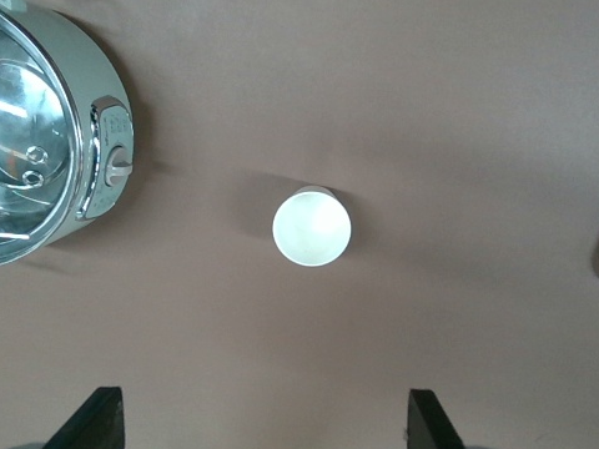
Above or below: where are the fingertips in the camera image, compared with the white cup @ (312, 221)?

below

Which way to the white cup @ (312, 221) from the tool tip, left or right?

right

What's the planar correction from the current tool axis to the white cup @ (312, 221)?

right 2.6 cm; up 4.5 cm

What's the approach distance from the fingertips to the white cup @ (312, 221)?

32.3 cm

